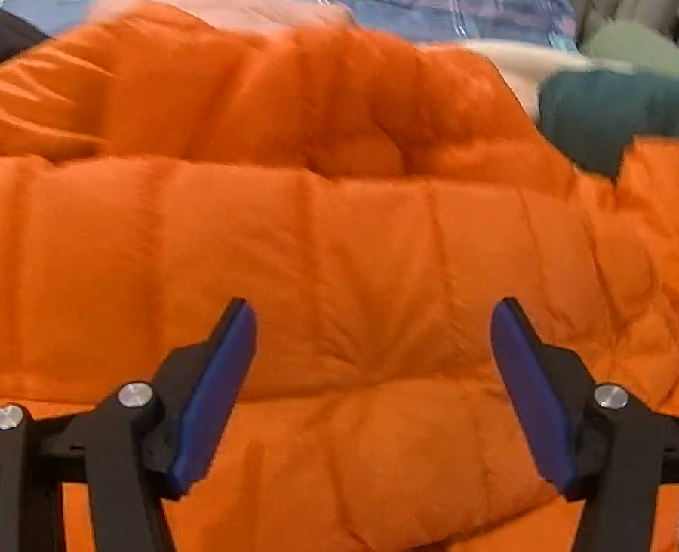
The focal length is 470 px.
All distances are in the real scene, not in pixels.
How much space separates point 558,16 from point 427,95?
1.00 m

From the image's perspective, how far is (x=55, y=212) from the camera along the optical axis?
0.15m

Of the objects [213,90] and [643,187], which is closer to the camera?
[213,90]

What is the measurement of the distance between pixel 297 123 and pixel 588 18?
1372mm

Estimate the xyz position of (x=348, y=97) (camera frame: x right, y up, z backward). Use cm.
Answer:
(0.4, 8.1, -20.1)

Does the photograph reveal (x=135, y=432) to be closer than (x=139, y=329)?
Yes

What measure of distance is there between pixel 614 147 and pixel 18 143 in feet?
1.63

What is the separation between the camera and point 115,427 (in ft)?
0.23

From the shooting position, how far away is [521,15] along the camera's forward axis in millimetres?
882

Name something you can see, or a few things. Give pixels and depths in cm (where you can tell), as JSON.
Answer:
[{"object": "dark green garment", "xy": [637, 113], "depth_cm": 37.1}, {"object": "orange quilted puffer jacket", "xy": [250, 236]}]

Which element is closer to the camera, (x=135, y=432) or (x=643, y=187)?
(x=135, y=432)

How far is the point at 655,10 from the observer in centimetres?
94.3

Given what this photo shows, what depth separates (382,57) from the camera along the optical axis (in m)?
0.20

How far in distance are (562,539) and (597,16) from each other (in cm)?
144.7

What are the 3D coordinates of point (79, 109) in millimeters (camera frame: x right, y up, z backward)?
(-113, 65, -167)

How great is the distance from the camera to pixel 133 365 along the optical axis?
0.486ft

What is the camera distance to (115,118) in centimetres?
17.4

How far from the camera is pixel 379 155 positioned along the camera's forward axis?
8.61 inches
